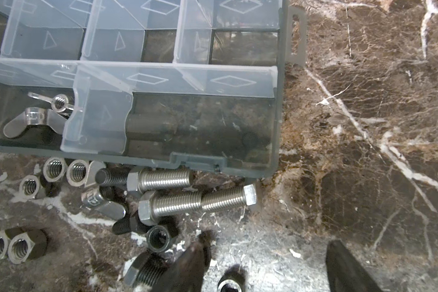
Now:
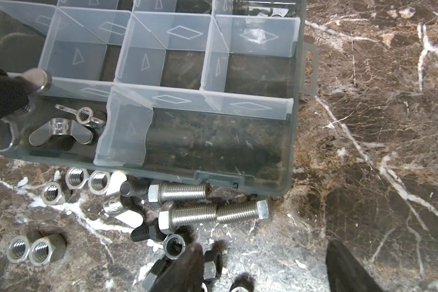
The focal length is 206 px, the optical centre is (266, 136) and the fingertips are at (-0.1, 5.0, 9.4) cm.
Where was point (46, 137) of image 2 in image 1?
[22, 128]
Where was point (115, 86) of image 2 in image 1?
[82, 65]
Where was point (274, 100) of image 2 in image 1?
[256, 70]
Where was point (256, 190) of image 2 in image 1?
[241, 172]
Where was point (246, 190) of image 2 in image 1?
[231, 174]
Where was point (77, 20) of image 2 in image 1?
out of view
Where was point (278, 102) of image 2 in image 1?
[261, 72]
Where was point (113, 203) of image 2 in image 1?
[92, 194]
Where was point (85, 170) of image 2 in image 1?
[63, 161]
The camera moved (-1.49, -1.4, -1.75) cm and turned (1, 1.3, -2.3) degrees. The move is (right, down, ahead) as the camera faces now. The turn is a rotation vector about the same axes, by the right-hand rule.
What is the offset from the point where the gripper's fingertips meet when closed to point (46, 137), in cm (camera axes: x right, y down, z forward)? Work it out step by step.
Same point in image 1: (22, 128)
Lens distortion: small
Corrected for the turn = (22, 128) rotated by (-1, -1.3, 2.3) degrees = (11, 121)
Shift in x = 11 - 46 = -35 px
Pixels from centre = 11 - 266 = -255 px
Depth = (focal length × move right - pixels from centre × move ahead) / shift = (206 × (-1.49) - (-255) × (-1.75)) / (-35) = (-306.94 - 446.25) / (-35) = -753.19 / (-35) = 21.5 cm
Right of the camera = (x - centre x) × depth / focal length = (46 - 266) × 21.5 / 206 = -23.0 cm
Down from the camera = (y - centre y) × depth / focal length = (137 - 136) × 21.5 / 206 = 0.1 cm
From the fingertips = (right, down, depth) - fingertips = (-23.0, 0.1, 21.5) - (-0.1, 5.0, 9.4) = (-22.9, -4.9, 12.1) cm
Is that point where the fingertips would close? no
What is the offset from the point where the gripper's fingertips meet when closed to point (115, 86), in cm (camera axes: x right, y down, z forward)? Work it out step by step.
Same point in image 1: (82, 65)
Lens distortion: small
Corrected for the turn = (82, 65) rotated by (-1, -1.3, 2.3) degrees = (78, 60)
Shift in x = 78 - 115 = -37 px
Pixels from centre = 78 - 266 = -188 px
Depth = (focal length × move right - pixels from centre × move ahead) / shift = (206 × (-1.49) - (-188) × (-1.75)) / (-37) = (-306.94 - 329) / (-37) = -635.94 / (-37) = 17.2 cm
Right of the camera ≈ -12.7 cm
Down from the camera ≈ -3.9 cm
From the fingertips = (right, down, depth) - fingertips = (-12.7, -3.9, 17.2) - (-0.1, 5.0, 9.4) = (-12.6, -8.9, 7.8) cm
Is that point where the fingertips would close? no
